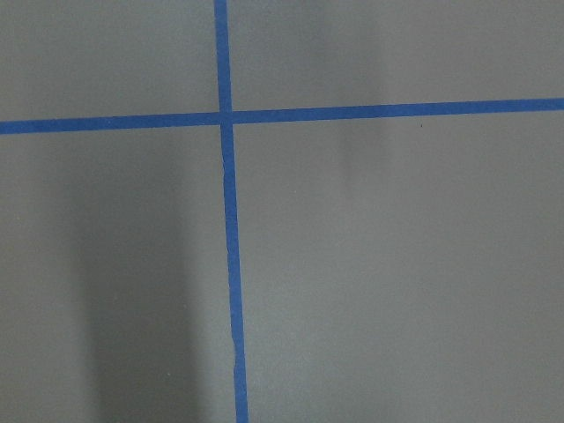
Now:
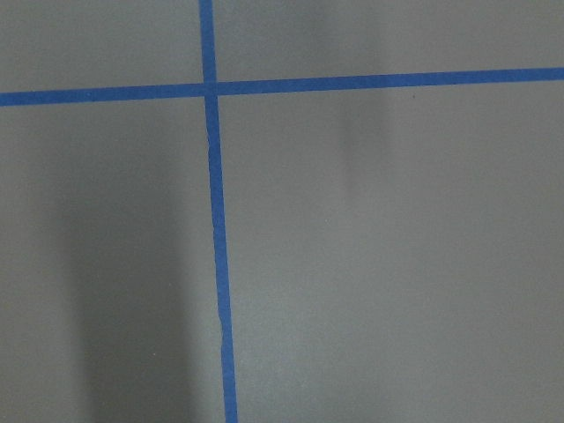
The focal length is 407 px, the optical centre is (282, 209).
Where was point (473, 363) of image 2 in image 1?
[480, 384]
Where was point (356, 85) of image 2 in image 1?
[366, 115]
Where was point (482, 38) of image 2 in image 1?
[486, 70]
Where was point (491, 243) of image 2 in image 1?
[496, 267]
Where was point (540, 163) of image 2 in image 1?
[543, 189]
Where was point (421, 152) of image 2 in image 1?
[428, 178]
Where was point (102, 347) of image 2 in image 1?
[117, 368]
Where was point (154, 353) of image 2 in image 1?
[168, 375]
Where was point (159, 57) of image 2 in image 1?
[176, 87]
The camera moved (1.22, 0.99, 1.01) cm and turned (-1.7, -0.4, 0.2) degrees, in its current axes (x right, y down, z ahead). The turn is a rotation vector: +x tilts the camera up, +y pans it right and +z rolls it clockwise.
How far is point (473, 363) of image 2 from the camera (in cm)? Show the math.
In image 1: (480, 384)
Lens distortion: small
Without the rotation = (480, 384) rotated by (1.7, 0.4, -0.2) degrees = (482, 370)
Parallax in x = 482 - 473 = 9 px, too small to triangulate
Depth by eye ≈ 34.7 cm
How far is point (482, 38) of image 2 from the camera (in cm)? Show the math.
In image 1: (486, 70)
Lens distortion: small
Without the rotation = (486, 70) rotated by (1.7, 0.4, -0.2) degrees = (491, 55)
Parallax in y = 55 - 38 = 17 px
Pixels from centre = 55 - 209 = -154 px
Depth = (focal length · move down - pixels from centre · move ahead) / parallax = (407 · 0.99 - (-154) · 1.01) / 17 = (402.93 - (-155.54)) / 17 = 558.47 / 17 = 32.9 cm
